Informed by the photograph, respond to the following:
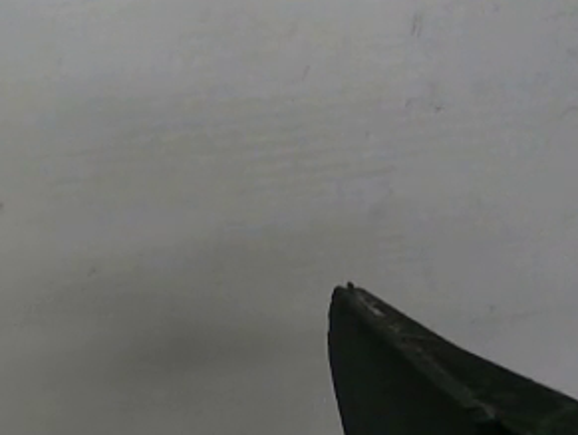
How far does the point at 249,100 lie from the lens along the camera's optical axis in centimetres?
27.3

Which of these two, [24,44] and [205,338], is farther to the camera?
[205,338]

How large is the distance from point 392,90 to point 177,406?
0.466 feet

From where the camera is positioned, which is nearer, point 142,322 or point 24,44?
point 24,44

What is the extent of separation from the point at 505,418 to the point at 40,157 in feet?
0.714

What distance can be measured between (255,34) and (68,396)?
0.154 meters

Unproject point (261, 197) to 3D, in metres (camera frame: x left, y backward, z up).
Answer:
(0.010, -0.283, 0.007)

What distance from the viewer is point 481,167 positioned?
0.288 metres

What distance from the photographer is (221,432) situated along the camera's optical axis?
12.02 inches

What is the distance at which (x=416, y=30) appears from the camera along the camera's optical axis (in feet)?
0.896

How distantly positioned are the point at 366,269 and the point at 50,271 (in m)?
0.116

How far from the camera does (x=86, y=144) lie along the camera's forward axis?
10.68 inches

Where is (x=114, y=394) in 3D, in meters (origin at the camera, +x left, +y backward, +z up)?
(0.068, -0.297, -0.069)

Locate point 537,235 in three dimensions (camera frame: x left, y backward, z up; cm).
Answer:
(-8.6, -29.6, -0.6)

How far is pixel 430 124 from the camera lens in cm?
28.2

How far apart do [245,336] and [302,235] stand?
0.146 ft

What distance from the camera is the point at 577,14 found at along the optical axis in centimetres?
27.7

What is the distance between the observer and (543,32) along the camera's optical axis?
27.8 centimetres

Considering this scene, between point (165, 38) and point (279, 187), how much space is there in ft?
0.216

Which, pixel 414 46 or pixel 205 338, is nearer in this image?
pixel 414 46

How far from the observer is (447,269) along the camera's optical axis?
0.297 meters
